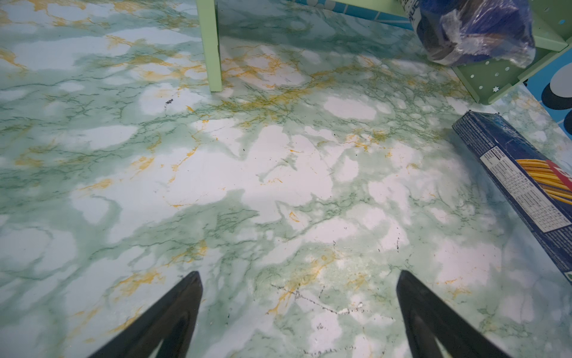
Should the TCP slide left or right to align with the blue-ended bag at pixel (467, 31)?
right
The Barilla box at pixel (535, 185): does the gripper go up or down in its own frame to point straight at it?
down
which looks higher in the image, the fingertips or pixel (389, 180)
pixel (389, 180)
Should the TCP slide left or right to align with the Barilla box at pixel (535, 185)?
right
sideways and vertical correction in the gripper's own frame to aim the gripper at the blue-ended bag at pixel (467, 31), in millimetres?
right: 112 mm / up: 102 mm
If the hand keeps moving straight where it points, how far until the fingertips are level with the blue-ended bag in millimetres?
91 mm
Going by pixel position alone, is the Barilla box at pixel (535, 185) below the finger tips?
no
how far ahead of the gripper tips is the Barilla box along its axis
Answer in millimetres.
124 mm
